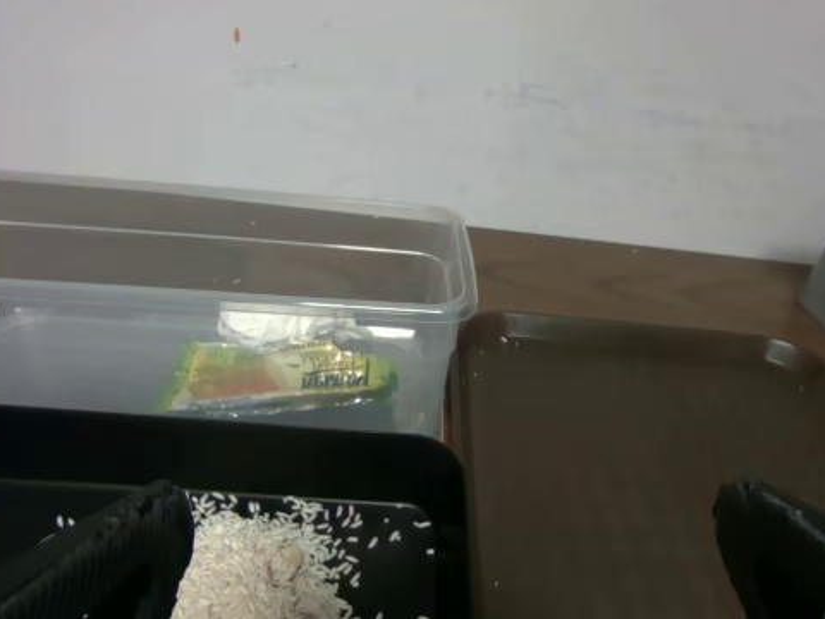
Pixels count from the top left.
Which way is the black tray seen at 21,466 from the gripper, left or right?
Left.
If we only count the gripper's forward direction, how far is the black tray seen at 21,466 from the fingertips? I need it in inches.
About 5.5 in.
What's the approach distance from the fingertips to the dark brown serving tray seen at 616,415? I need it in inches.
About 9.1 in.
Lateral shift needed to align the end effector with the dark brown serving tray seen at 616,415? I need it in inches.
4.3 in right.
